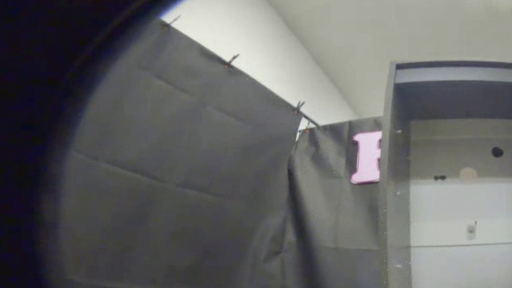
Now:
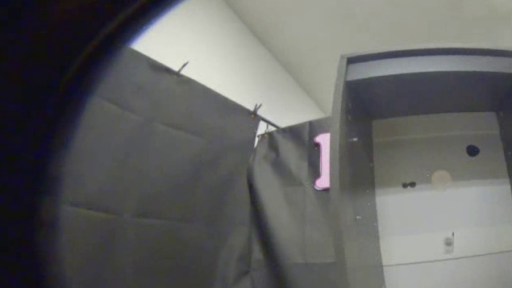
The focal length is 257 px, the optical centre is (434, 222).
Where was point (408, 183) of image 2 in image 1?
[439, 176]
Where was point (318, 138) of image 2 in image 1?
[356, 137]
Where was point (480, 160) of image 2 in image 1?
[503, 160]
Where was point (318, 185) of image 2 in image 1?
[354, 179]
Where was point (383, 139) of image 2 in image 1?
[419, 137]
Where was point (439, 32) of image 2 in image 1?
[472, 45]
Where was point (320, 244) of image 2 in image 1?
[352, 232]
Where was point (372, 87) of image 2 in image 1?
[414, 91]
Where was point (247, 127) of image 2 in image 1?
[290, 121]
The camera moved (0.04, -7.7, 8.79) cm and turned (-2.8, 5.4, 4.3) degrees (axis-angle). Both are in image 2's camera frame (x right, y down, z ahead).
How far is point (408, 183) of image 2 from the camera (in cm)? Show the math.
Same point in image 1: (439, 176)
Lens distortion: too large to triangulate
Estimated depth ≈ 68.7 cm
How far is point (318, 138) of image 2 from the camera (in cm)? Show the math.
Same point in image 1: (356, 137)
Lens distortion: too large to triangulate
Estimated depth ≈ 114.6 cm
